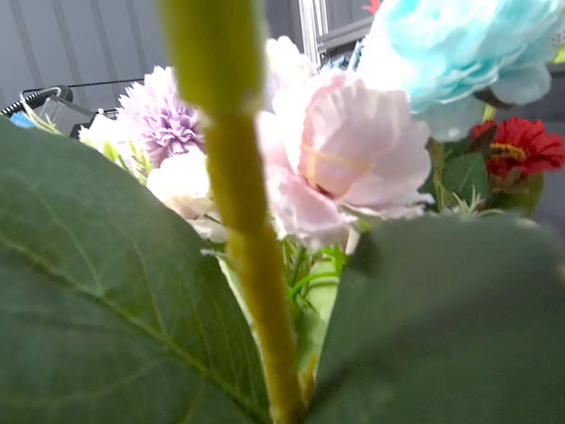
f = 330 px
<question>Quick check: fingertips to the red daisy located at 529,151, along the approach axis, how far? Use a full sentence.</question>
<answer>The remaining forward travel before the fingers are even with the red daisy located at 529,151 is 19.5 centimeters.</answer>
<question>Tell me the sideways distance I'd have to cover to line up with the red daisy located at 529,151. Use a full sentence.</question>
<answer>The arm's lateral step to align the jaws with the red daisy located at 529,151 is 21.4 centimeters right.</answer>
